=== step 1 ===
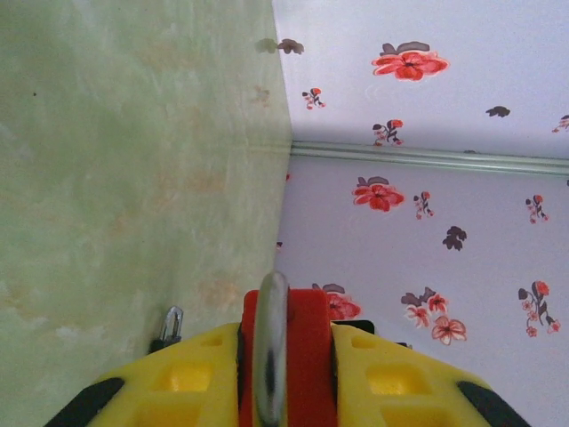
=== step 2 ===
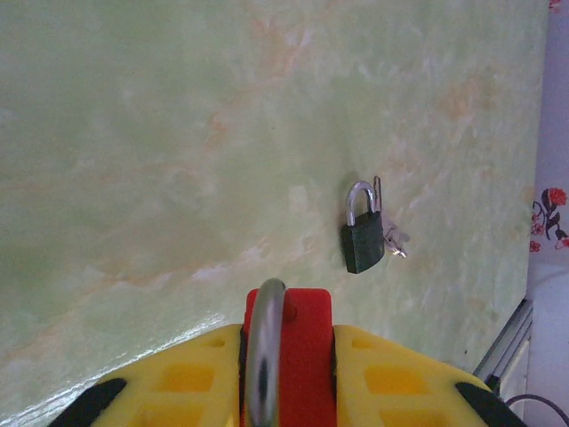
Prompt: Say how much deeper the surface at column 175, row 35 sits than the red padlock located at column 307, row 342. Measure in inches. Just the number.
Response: 1.8

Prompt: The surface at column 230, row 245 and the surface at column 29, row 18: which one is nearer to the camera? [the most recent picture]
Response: surface at column 29, row 18

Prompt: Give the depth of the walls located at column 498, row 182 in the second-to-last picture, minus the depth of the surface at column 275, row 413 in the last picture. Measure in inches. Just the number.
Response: 29.0

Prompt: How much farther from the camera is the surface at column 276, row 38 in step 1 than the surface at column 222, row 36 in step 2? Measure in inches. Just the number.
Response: 16.3

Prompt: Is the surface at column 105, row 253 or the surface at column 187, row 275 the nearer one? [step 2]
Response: surface at column 105, row 253

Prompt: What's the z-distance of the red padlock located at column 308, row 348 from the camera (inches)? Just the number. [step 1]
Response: 3.1

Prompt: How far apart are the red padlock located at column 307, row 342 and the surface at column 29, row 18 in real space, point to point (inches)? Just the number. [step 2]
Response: 4.4

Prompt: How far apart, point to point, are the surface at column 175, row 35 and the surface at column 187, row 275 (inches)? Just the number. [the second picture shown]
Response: 3.5

